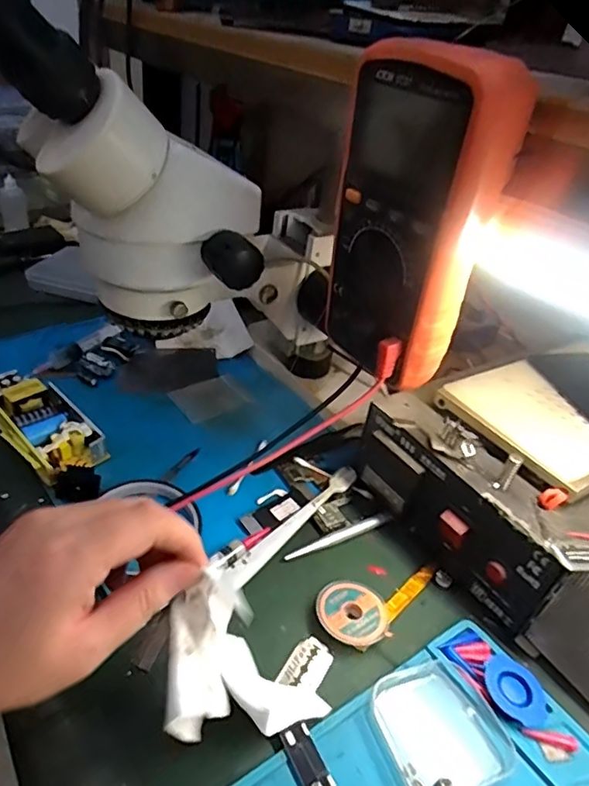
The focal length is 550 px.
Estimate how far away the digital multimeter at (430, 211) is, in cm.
30.8
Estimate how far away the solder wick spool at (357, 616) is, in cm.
35.9
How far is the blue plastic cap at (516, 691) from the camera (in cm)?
32.0
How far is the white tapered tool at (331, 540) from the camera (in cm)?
41.3
